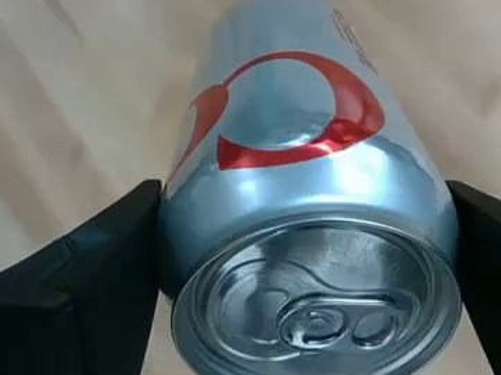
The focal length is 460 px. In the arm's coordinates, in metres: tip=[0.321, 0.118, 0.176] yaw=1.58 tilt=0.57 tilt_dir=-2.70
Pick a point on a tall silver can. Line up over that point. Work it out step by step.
Tall silver can: at (309, 217)
Going straight down, the gripper lands at: (318, 204)
Offset right in the picture ≈ 0.004 m
Offset up in the picture ≈ -0.002 m
Picture right, in the arm's axes = (cos(yaw), sin(yaw)) = (cos(1.58), sin(1.58)) = (-0.009, 1.000)
Picture up, in the arm's axes = (-sin(yaw), cos(yaw)) = (-1.000, -0.009)
Move = offset right · picture right + offset up · picture up = 0.004 · (-0.009, 1.000) + (-0.002) · (-1.000, -0.009) = (0.002, 0.004) m
New position = tip + move = (0.321, 0.118) + (0.002, 0.004) = (0.323, 0.122) m
Length of the move = √(0.002² + 0.004²) = 0.004 m
Lined up before moving (within 0.02 m)? 0.004 < 0.02, so yes
